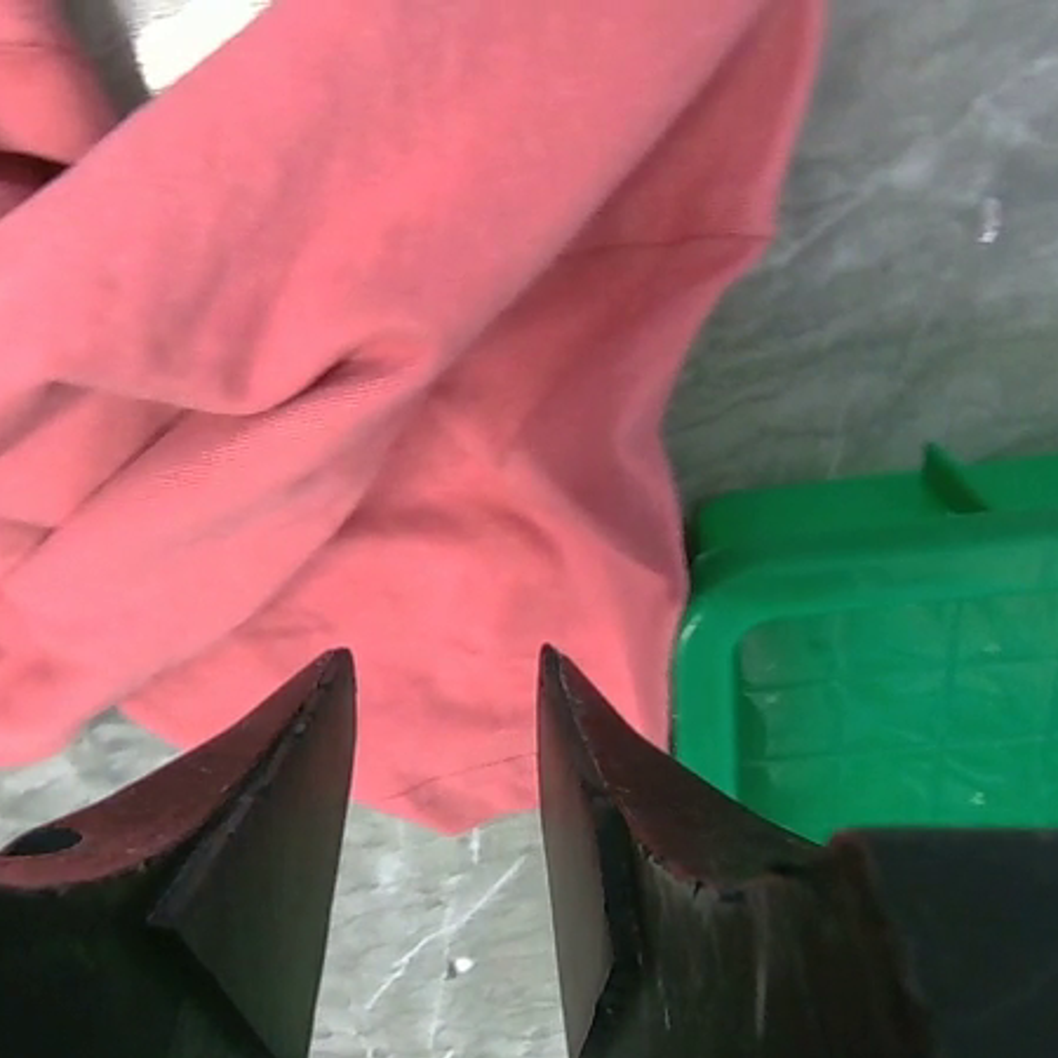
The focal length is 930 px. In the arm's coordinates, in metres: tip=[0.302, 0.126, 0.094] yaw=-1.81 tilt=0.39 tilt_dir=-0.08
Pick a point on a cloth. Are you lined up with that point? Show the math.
Cloth: pixel (271, 386)
Spot straight below the gripper: (477, 485)
Error right in the picture ≈ -0.035 m
Error up in the picture ≈ 0.035 m
Picture right, in the arm's axes = (cos(yaw), sin(yaw)) = (cos(-1.81), sin(-1.81)) = (-0.237, -0.972)
Picture up, in the arm's axes = (-sin(yaw), cos(yaw)) = (0.972, -0.237)
Move = error right × picture right + error up × picture up = -0.035 × (-0.237, -0.972) + 0.035 × (0.972, -0.237) = (0.042, 0.026) m
Goal = tip + move = (0.302, 0.126) + (0.042, 0.026) = (0.344, 0.152) m
Distance to move = √(0.042² + 0.026²) = 0.049 m
Lined up (within 0.02 m)? 0.049 ≥ 0.02, so no
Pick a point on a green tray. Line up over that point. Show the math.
Green tray: pixel (955, 645)
Spot straight below the gripper: (477, 485)
Error right in the picture ≈ 0.121 m
Error up in the picture ≈ -0.044 m
Picture right, in the arm's axes = (cos(yaw), sin(yaw)) = (cos(-1.81), sin(-1.81)) = (-0.237, -0.972)
Picture up, in the arm's axes = (-sin(yaw), cos(yaw)) = (0.972, -0.237)
Move = error right × picture right + error up × picture up = 0.121 × (-0.237, -0.972) + (-0.044) × (0.972, -0.237) = (-0.071, -0.107) m
Goal = tip + move = (0.302, 0.126) + (-0.071, -0.107) = (0.231, 0.019) m
Distance to move = √((-0.071)² + (-0.107)²) = 0.128 m
Lined up before moving (within 0.02 m)? 0.128 ≥ 0.02, so no
